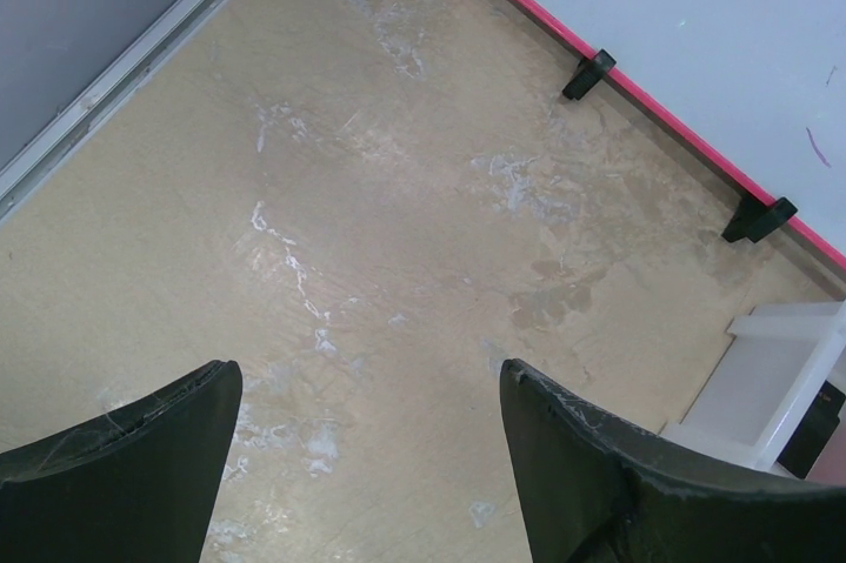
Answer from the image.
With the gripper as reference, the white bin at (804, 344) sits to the right.
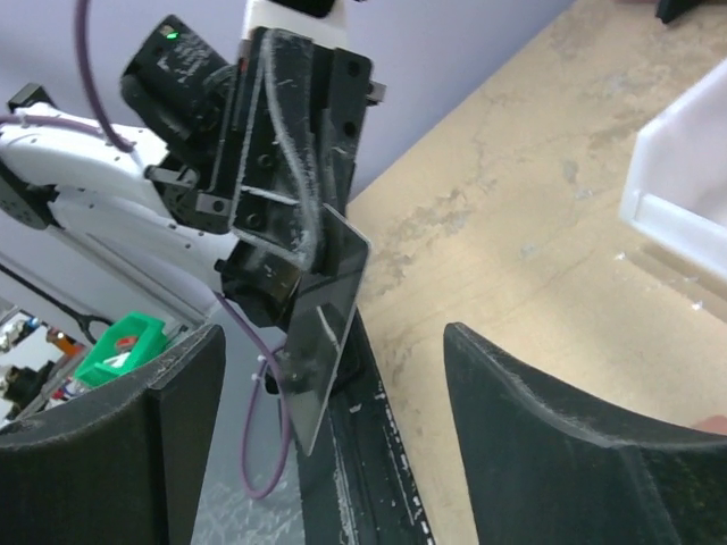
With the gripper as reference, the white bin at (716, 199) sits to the right.
